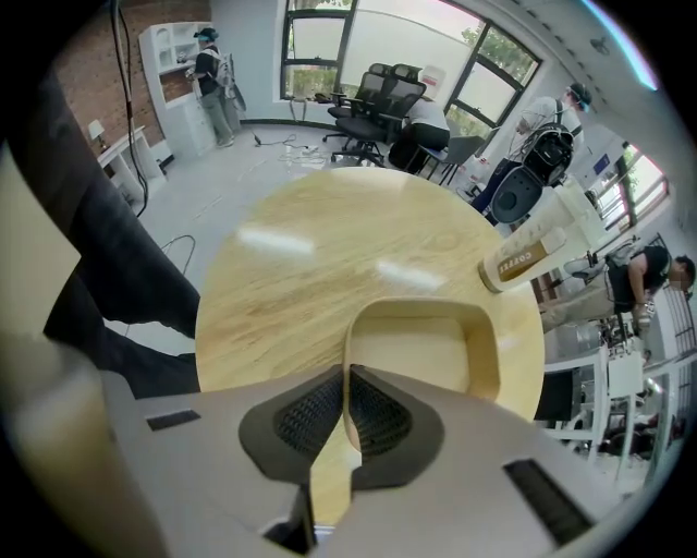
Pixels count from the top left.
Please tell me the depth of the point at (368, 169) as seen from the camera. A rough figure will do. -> Approximately 12 in.
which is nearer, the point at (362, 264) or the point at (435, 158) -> That would be the point at (362, 264).
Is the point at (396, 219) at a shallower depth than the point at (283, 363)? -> no
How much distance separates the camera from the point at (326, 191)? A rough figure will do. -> Depth: 10 in.
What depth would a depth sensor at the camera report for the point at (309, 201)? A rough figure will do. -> 9 in from the camera.
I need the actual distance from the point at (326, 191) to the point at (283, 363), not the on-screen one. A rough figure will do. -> I get 10 in.
